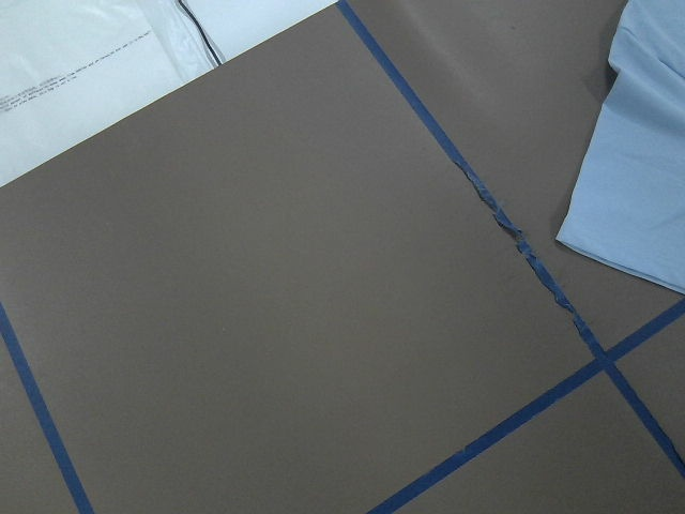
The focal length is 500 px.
- the surface at (30, 402) z-depth: 399 mm.
- true distance the surface at (391, 105) to the surface at (30, 402): 394 mm.
- d(the surface at (177, 347), the surface at (460, 165)): 286 mm.
- lens-to-surface at (629, 347) distance: 394 mm.
- camera depth of the surface at (460, 165): 436 mm.
- the surface at (241, 252) depth from viewpoint: 424 mm.
- Euclidean the surface at (148, 408)–the surface at (241, 252): 145 mm.
